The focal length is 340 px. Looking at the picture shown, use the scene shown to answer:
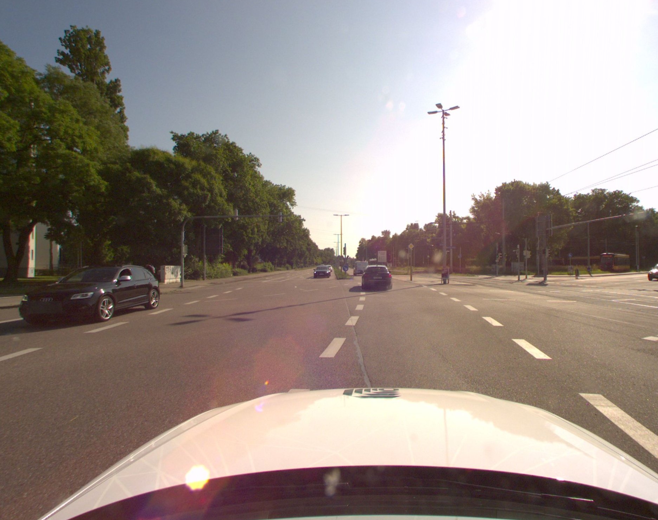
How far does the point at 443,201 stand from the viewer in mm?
27165

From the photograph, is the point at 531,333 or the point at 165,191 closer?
the point at 531,333

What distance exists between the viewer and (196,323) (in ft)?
32.7

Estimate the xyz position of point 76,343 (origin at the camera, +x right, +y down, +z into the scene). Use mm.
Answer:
(-5148, 1705, 7703)

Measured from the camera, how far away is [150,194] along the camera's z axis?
1099 inches

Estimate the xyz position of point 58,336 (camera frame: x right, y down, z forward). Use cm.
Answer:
(-622, 176, 874)

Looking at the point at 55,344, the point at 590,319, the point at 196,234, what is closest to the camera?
the point at 55,344

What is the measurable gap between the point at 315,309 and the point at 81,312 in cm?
669

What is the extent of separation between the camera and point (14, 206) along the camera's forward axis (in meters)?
26.9

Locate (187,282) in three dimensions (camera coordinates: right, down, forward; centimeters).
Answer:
(-1275, 206, 3299)

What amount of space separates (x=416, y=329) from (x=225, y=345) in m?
4.16

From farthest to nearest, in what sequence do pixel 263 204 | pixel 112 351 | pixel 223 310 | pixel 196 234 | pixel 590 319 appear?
pixel 263 204 → pixel 196 234 → pixel 223 310 → pixel 590 319 → pixel 112 351

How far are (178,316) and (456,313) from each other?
28.7 ft

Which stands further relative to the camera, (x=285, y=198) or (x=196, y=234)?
(x=285, y=198)

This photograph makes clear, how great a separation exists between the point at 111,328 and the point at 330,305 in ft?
22.2

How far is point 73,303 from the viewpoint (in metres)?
10.5

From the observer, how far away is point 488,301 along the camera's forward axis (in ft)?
45.6

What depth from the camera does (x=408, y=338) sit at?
7.06 metres

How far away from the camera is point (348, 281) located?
99.7 ft

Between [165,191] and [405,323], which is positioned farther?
[165,191]

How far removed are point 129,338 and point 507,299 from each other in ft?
49.6

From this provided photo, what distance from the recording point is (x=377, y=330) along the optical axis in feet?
25.9

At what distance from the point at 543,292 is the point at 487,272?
32.8m
